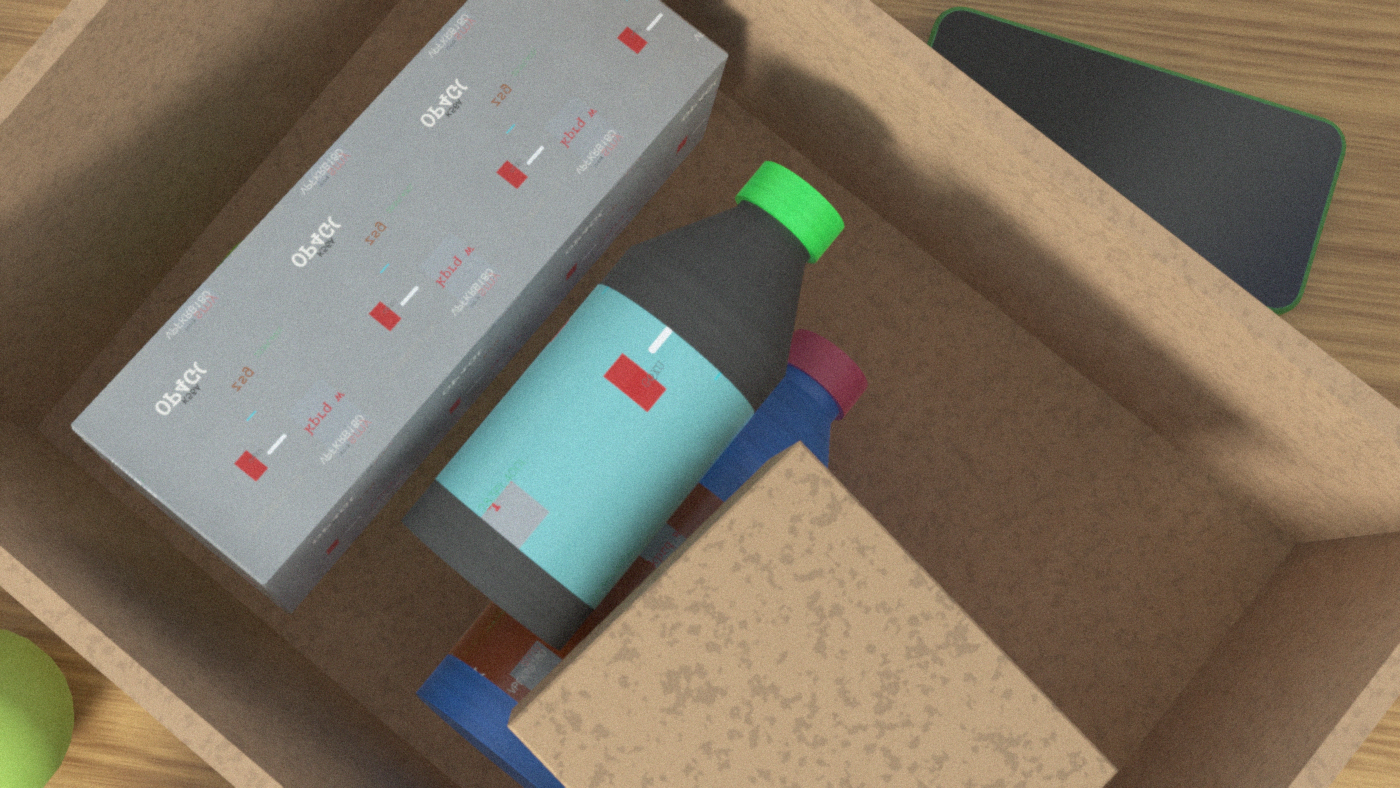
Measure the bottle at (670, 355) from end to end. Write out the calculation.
Real span ≈ 14.5 cm
Opposite edges: (477, 588), (811, 186)
Span in pixels = sqrt((811 - 477)^2 + (588 - 186)^2) = 523 px
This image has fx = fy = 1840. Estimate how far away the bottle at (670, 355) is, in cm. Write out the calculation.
Distance = focal length * real span / span in pixels = 1840 * 14.5 / 523 = 51.0 cm
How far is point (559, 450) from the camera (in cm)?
49.3
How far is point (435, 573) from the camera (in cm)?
63.6
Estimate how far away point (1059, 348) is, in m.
0.629
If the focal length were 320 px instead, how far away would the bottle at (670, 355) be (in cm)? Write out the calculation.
Distance = focal length * real span / span in pixels = 320 * 14.5 / 523 = 8.9 cm
